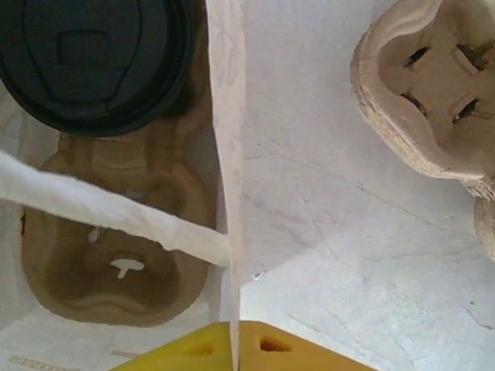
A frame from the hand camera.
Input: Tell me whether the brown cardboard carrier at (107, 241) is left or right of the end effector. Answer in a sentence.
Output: For the brown cardboard carrier at (107, 241), it's left.
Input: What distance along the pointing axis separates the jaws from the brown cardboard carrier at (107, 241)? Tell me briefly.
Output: Roughly 0.179 m.
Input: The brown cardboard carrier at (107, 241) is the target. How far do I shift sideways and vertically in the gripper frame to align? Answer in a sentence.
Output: Shift 0.077 m to the left and 0.099 m down.
